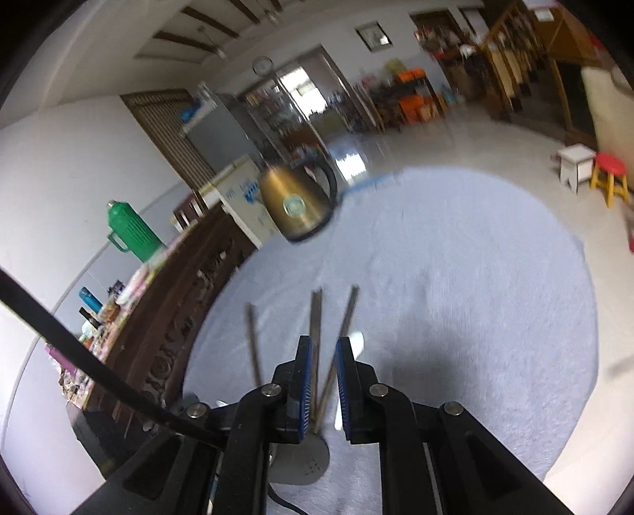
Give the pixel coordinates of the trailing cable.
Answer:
(117, 383)

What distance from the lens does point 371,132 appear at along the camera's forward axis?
391.5 cm

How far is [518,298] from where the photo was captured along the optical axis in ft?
0.733

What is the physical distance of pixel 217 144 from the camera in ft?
7.855

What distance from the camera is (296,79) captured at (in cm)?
331.0

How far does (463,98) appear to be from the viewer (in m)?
2.801

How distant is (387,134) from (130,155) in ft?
11.837

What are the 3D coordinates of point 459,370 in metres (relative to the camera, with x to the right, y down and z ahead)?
(0.149, 0.099, 0.219)

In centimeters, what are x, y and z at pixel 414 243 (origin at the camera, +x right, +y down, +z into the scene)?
(16.2, -6.1, 39.8)

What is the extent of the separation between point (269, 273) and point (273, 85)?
4411 mm

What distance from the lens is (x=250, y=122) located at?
2654 millimetres

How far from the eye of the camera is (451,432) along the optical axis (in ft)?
0.182

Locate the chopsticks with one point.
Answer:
(315,337)

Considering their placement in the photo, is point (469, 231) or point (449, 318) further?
point (469, 231)

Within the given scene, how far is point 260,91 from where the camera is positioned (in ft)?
10.873

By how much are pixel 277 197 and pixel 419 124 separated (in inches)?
144.00

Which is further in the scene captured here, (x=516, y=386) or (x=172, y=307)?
(x=172, y=307)

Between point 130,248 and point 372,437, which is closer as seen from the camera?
point 372,437

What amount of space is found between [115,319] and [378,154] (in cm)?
312.0
